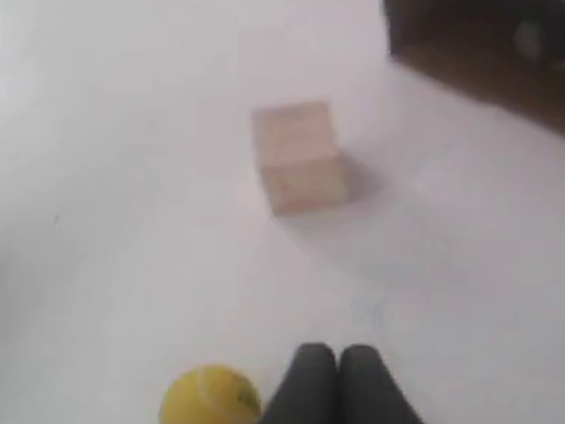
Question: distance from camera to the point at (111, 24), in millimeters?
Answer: approx. 713 millimeters

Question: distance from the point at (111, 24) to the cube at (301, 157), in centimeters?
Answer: approx. 30.5 centimeters

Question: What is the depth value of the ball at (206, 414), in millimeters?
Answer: approx. 431 millimeters

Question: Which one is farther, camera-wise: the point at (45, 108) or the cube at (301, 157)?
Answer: the point at (45, 108)

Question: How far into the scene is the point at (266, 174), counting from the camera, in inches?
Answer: approx. 20.4 inches

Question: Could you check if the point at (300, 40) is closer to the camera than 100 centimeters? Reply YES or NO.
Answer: YES

